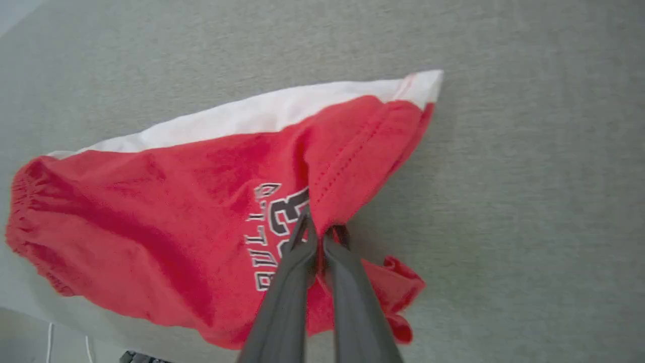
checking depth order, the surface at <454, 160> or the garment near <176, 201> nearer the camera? the surface at <454, 160>
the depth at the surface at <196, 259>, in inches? ~6.9 in
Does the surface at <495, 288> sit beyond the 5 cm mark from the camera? yes
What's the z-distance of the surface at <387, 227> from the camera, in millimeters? ~141 mm
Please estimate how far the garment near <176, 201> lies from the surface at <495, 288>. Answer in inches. ~8.0 in
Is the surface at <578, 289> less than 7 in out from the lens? yes
